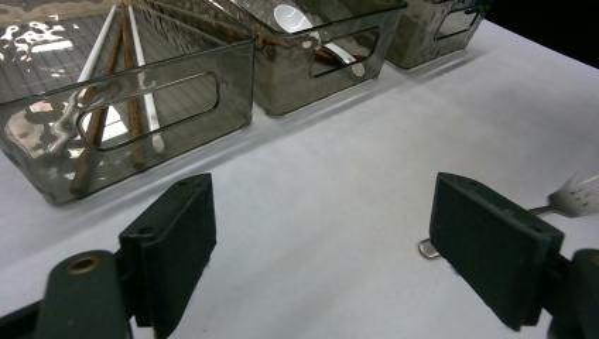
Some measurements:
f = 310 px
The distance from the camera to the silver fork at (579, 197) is 0.256 m.
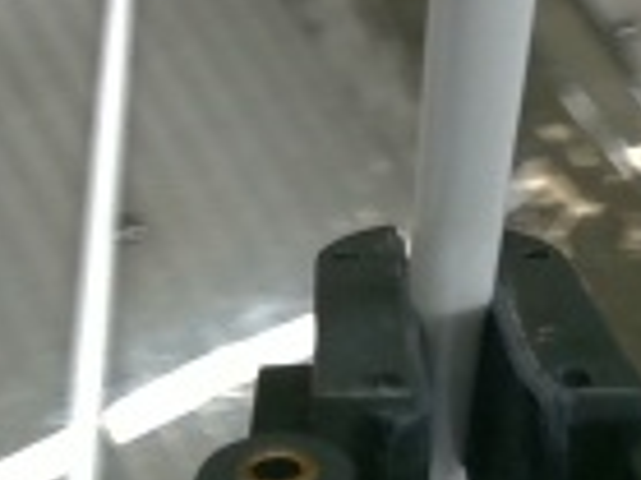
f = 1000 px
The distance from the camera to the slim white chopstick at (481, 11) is 0.075 m.
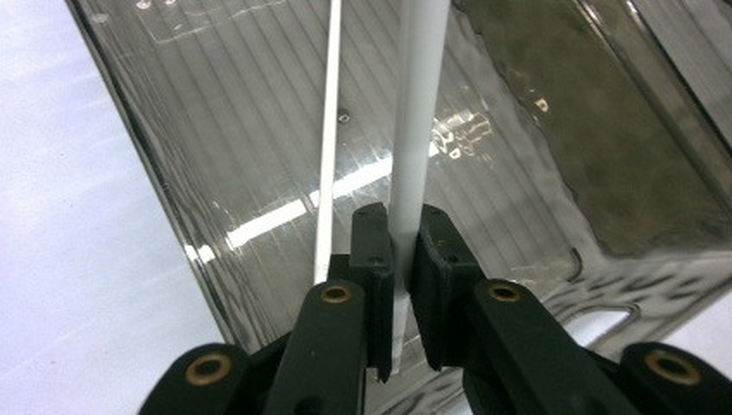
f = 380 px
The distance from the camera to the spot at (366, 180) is 0.183 m.
